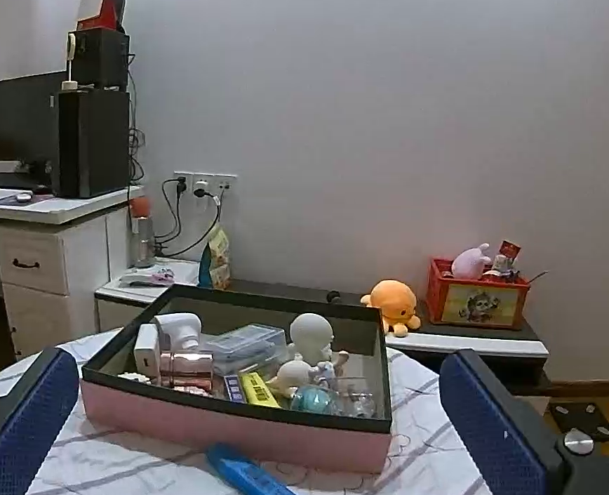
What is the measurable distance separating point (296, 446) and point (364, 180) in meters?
1.240

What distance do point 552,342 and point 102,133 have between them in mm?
1892

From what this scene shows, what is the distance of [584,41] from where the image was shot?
4.084 feet

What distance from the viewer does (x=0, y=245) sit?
1.131 meters

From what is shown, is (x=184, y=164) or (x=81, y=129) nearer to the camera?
(x=81, y=129)

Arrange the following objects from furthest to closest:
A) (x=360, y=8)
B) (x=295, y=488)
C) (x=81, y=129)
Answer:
(x=360, y=8) > (x=81, y=129) > (x=295, y=488)

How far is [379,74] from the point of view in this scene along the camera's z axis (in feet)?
4.557

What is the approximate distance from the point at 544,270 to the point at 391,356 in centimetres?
125.1

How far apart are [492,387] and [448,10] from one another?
154.8cm

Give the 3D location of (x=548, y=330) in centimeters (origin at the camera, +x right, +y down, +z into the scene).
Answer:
(99.5, 33.9, 153.6)

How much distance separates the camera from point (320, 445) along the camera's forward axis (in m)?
0.332

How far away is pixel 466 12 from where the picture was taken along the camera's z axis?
1.290 meters

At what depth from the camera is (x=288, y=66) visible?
1.418m

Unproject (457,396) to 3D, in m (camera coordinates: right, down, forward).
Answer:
(0.041, 0.039, 0.106)

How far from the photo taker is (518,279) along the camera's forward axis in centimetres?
134.7

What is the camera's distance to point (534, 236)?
1.458 meters

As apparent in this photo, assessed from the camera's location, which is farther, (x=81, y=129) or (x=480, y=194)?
(x=480, y=194)

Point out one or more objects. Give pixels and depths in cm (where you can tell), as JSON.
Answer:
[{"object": "white desk", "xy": [18, 214], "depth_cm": 109.2}, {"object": "low cabinet", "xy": [469, 342]}, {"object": "pink box", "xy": [229, 425], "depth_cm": 33.7}, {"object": "rose-gold tube", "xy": [190, 366], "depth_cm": 40.6}, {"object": "white dispenser", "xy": [177, 327], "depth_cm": 46.8}, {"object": "blue flat case", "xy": [258, 472], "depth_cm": 31.1}]
